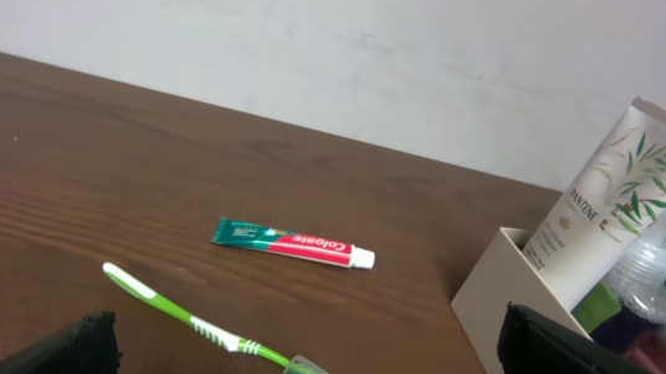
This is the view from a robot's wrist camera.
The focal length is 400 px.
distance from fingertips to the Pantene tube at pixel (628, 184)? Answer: 25 centimeters
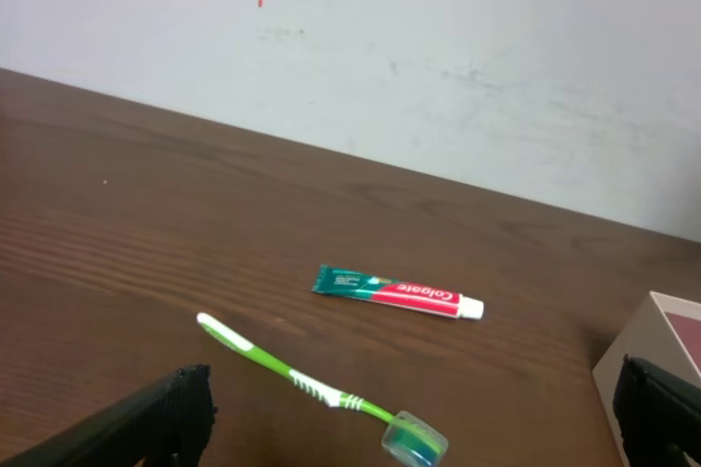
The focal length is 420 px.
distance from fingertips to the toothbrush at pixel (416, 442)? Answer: 18 centimeters
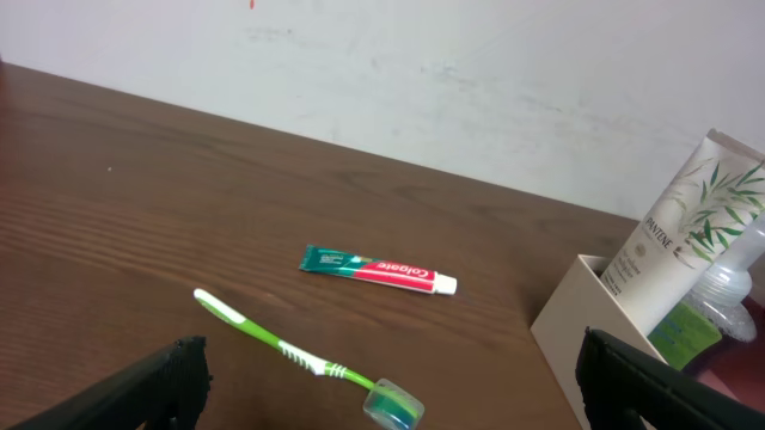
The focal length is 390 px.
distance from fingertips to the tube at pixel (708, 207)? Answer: 25 centimeters
